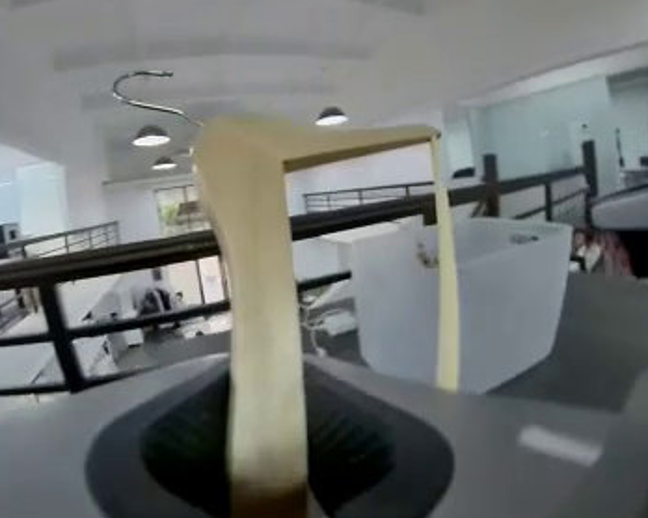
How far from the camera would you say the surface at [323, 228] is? The depth is 94.5 centimeters.
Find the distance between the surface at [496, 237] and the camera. Somewhere near 62.3 centimeters.
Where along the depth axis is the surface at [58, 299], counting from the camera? 58.9 centimeters from the camera.
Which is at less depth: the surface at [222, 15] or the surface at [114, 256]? That would be the surface at [114, 256].
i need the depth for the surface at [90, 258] Estimated at 61.5 centimeters.
